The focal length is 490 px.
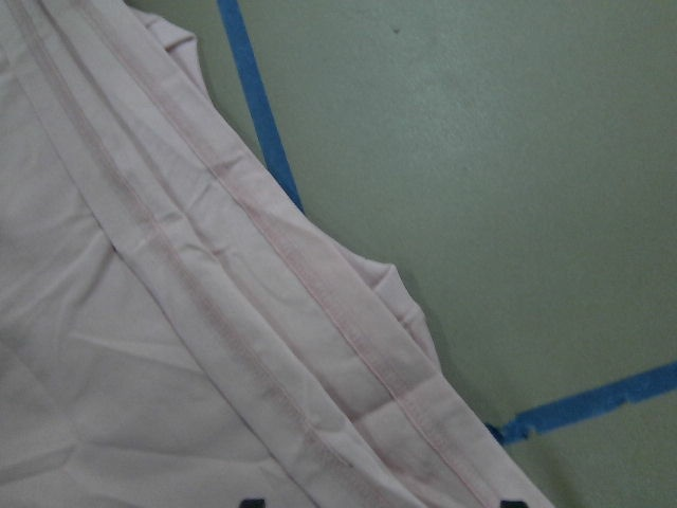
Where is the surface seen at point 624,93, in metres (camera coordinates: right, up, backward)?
(0.127, 0.071, -0.217)

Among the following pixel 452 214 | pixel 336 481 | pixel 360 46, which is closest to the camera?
pixel 336 481

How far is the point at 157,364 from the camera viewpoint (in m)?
0.205

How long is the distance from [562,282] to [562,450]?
6.5 centimetres

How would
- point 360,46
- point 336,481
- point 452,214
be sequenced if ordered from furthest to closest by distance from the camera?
point 360,46
point 452,214
point 336,481

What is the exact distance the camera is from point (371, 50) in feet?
0.766

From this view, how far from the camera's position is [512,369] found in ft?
0.634

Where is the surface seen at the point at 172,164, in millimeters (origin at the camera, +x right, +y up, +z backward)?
(-77, 41, -227)

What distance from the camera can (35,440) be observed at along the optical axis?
0.660 feet

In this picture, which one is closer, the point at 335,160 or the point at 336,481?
the point at 336,481

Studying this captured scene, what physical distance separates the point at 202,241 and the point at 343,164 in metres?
0.071

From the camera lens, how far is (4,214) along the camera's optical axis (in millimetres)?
228

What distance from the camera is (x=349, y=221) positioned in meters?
0.214

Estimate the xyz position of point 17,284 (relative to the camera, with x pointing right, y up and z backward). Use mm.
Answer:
(-145, -14, -219)

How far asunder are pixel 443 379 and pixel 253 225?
103 mm

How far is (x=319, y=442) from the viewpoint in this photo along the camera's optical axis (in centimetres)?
19.2

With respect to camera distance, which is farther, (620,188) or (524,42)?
(524,42)

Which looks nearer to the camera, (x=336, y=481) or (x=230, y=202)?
(x=336, y=481)

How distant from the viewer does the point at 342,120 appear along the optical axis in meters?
0.226

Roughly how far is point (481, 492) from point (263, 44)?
21.9 centimetres

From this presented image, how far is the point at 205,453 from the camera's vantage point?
19.5 cm

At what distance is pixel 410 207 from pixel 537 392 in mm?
90

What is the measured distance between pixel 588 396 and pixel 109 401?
0.630 feet
